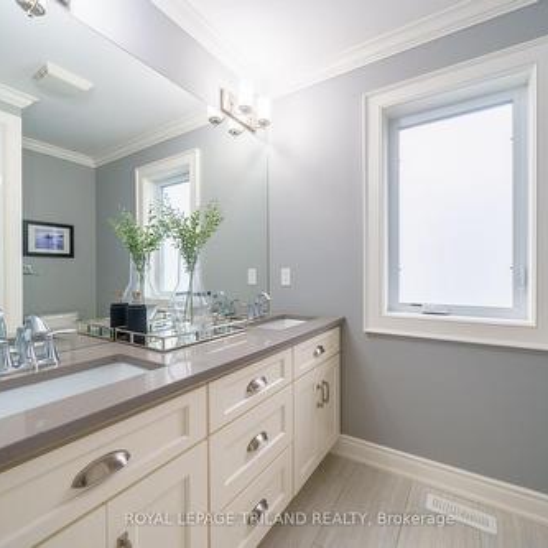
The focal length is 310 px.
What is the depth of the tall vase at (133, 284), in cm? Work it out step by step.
Opposite edges: (133, 261), (130, 304)
Real size: about 17.6 cm
Size in the image = sqrt((133 - 130)^2 + (304 - 261)^2) = 43 px
Depth = focal length * real size / size in the image = 310 * 17.6 / 43 = 126.9 cm
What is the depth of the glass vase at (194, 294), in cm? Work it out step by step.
Opposite edges: (181, 257), (187, 330)
Real size: about 36.7 cm
Size in the image = sqrt((187 - 181)^2 + (330 - 257)^2) = 73 px
Depth = focal length * real size / size in the image = 310 * 36.7 / 73 = 155.8 cm
